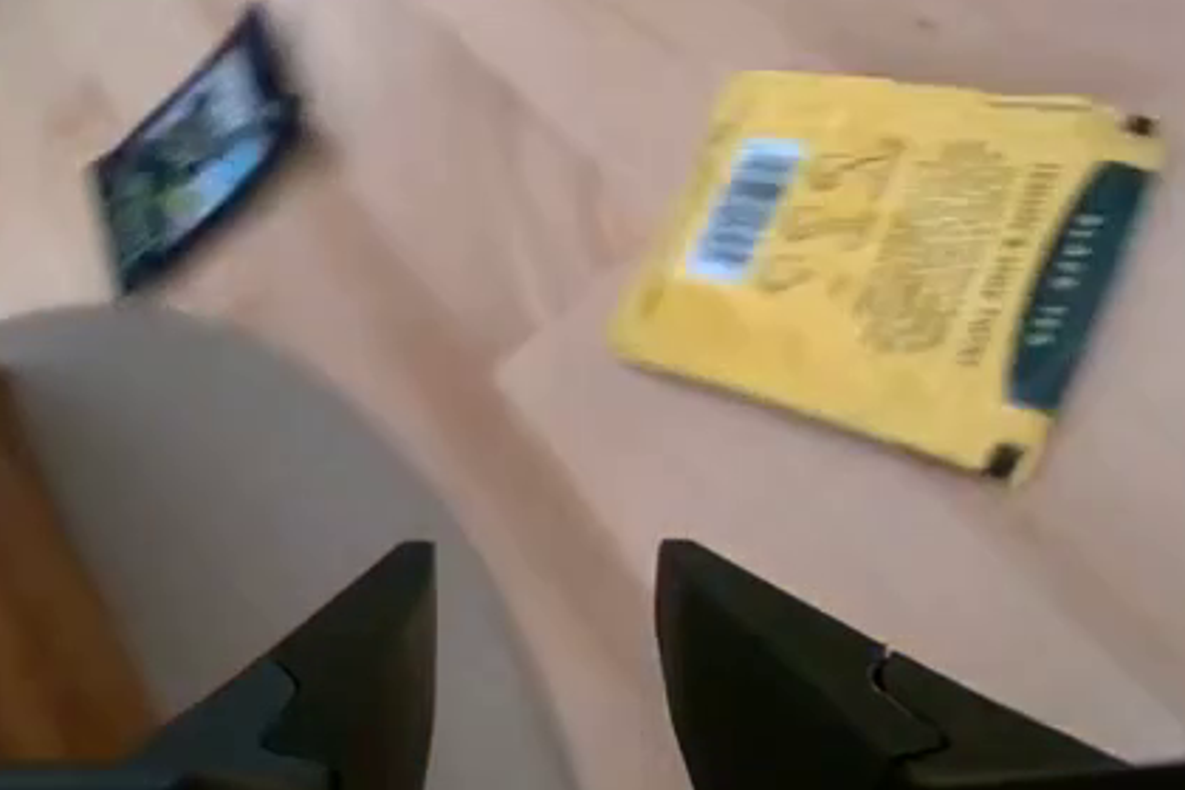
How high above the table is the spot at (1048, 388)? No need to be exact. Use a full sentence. The spot at (1048, 388) is 0mm above the table.
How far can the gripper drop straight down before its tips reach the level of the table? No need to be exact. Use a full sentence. The tool tip's height over the table is 51mm.
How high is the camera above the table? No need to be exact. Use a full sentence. The lens's height over the table is 152mm.
